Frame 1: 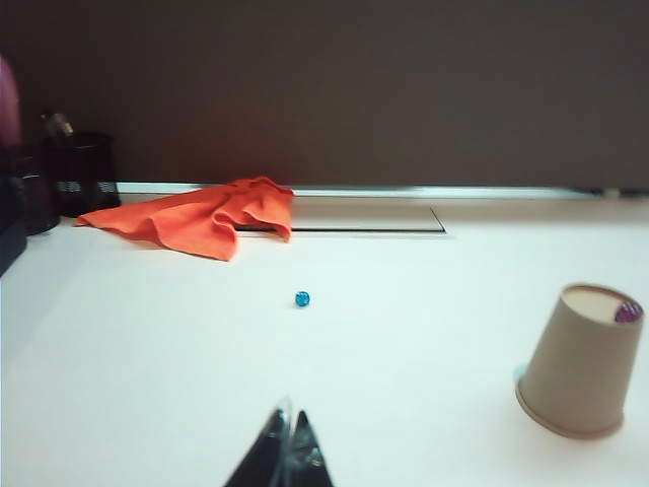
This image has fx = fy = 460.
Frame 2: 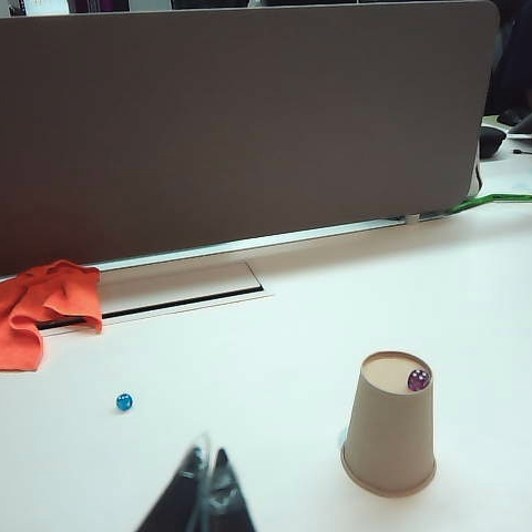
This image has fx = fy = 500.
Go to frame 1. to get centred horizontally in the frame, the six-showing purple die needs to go left.
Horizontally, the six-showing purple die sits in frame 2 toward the right.
